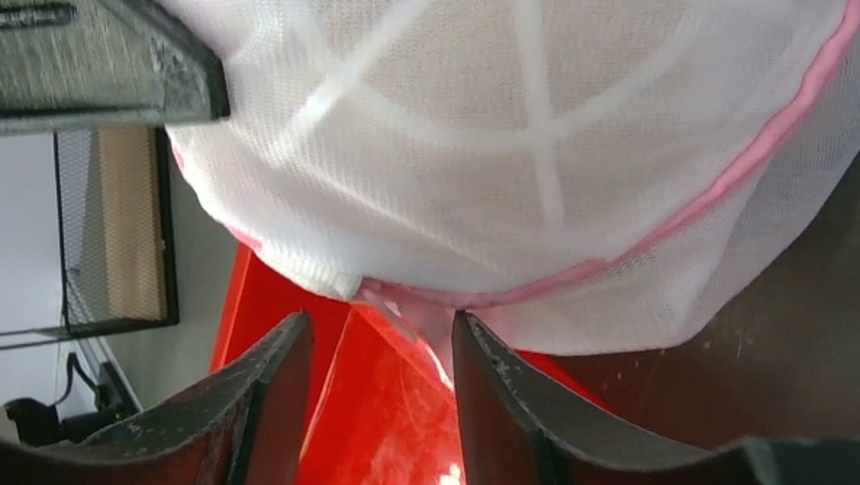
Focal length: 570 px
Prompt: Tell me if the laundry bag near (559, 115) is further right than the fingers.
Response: yep

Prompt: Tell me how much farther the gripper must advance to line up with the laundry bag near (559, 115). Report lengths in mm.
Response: Looks like 17 mm.

